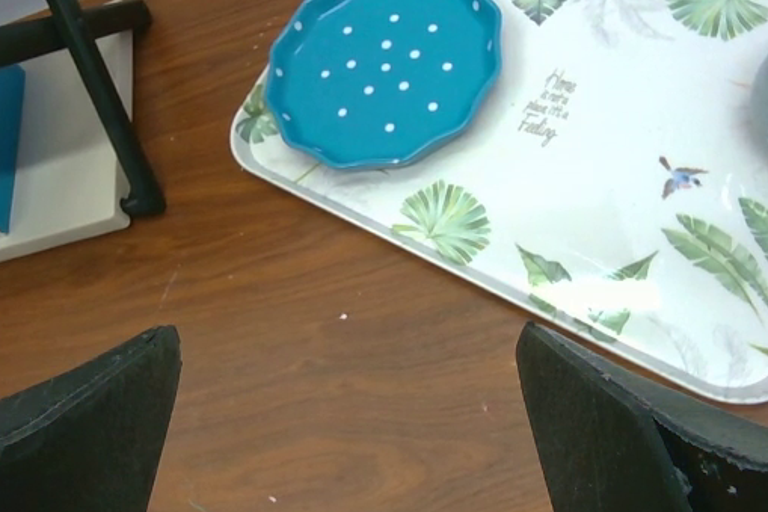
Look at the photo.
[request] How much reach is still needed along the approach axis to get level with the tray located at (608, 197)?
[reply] Still 21.7cm.
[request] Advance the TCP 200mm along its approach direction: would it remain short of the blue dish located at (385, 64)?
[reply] yes
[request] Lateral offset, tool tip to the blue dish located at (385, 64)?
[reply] About 2.9cm to the right.
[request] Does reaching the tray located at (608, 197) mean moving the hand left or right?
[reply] Right!
